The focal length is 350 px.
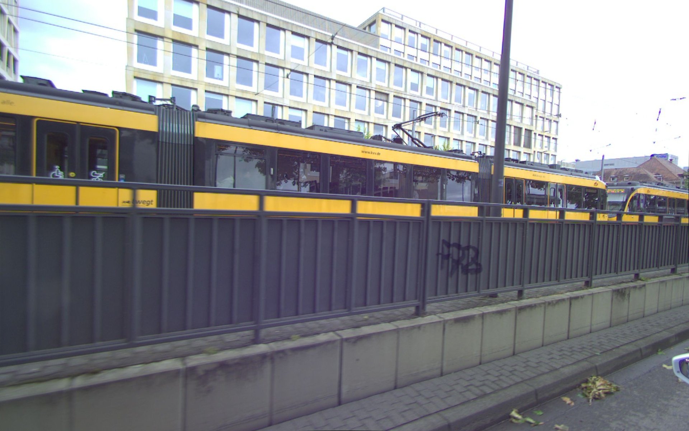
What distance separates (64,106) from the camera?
25.8 ft

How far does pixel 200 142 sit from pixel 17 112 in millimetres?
3588

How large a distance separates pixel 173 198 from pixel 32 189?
2.77 metres

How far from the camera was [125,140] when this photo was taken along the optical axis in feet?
27.7

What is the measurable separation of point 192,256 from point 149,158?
7.98 meters

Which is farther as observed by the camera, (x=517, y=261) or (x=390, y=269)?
(x=517, y=261)

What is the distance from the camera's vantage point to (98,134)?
815cm

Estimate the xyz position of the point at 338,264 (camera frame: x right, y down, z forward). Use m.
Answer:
(-0.07, 0.33, 2.57)

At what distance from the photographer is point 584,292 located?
13.9 feet

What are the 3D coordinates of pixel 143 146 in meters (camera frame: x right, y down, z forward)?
(-4.99, -1.68, 8.65)

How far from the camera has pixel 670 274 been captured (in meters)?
5.67

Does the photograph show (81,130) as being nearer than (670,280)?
No

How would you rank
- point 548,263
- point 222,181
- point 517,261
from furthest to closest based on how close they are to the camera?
point 222,181
point 548,263
point 517,261

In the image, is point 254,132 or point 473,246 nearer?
point 473,246

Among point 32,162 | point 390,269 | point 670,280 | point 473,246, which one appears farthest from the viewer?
point 32,162

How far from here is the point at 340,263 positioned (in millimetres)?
2587

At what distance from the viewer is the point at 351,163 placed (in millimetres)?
14376

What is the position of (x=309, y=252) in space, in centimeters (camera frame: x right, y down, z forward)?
(-26, 23, 243)

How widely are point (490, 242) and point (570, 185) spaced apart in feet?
72.3

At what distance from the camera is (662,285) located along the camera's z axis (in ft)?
18.0

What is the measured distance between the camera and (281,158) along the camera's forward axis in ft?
39.9

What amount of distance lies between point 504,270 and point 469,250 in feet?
1.98

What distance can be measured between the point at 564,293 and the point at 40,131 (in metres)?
10.1
